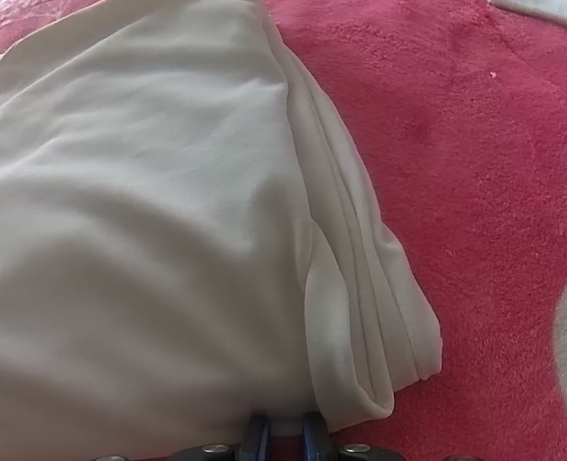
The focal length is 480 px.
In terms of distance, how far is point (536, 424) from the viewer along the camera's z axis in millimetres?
132

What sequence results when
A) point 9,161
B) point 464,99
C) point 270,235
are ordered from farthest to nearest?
point 464,99 > point 9,161 > point 270,235

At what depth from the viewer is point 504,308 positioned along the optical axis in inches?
6.24

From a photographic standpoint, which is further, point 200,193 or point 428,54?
point 428,54

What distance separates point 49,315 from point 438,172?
159mm

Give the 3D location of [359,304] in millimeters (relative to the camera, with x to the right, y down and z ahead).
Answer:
(23, 22, 142)

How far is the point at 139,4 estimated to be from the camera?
255mm

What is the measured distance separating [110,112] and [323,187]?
111 mm

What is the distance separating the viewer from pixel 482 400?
0.141 meters

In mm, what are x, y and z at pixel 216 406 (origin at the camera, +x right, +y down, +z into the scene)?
(-18, 46, 121)

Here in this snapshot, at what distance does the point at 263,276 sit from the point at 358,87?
0.138 metres

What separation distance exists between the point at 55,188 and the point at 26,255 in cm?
3.1

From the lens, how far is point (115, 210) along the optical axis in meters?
0.161

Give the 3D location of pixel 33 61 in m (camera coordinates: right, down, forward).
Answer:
(-0.149, -0.109, 0.254)

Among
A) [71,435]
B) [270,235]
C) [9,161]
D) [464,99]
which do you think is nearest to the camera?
[71,435]

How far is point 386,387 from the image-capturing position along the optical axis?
0.423 feet

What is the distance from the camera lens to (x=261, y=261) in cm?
14.5

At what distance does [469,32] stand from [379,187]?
5.57 inches

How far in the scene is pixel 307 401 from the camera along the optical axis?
0.123m

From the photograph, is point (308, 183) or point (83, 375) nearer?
point (83, 375)

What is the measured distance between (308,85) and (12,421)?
0.170m

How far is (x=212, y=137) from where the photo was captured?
17.7 cm
